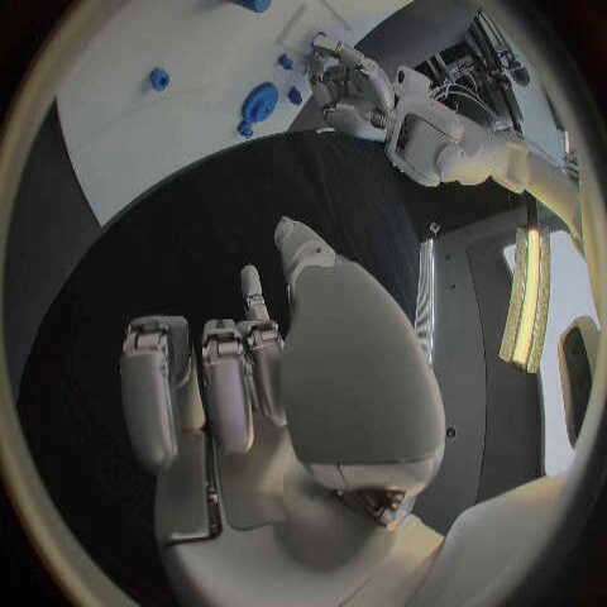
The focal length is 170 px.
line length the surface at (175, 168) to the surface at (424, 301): 2.159 m.
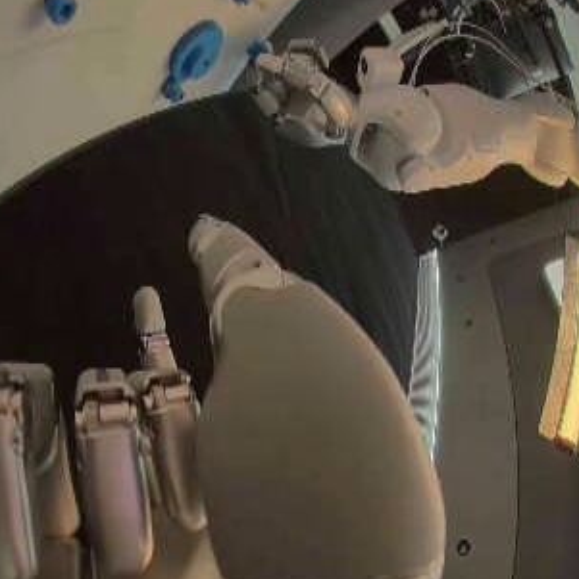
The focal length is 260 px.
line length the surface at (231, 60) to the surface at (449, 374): 1.902 m.
